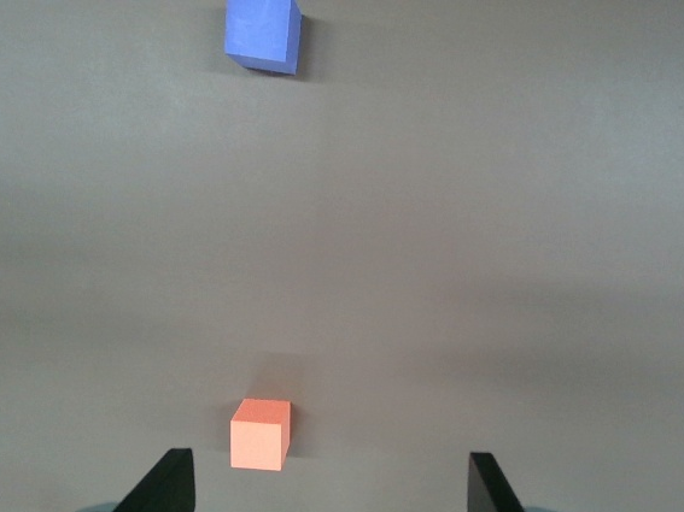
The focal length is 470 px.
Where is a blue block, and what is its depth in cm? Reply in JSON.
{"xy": [262, 27], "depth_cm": 43.5}
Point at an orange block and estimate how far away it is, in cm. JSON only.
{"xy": [259, 427], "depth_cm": 54.7}
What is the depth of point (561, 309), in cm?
56.2
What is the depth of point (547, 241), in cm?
54.2
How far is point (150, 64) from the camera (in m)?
0.50
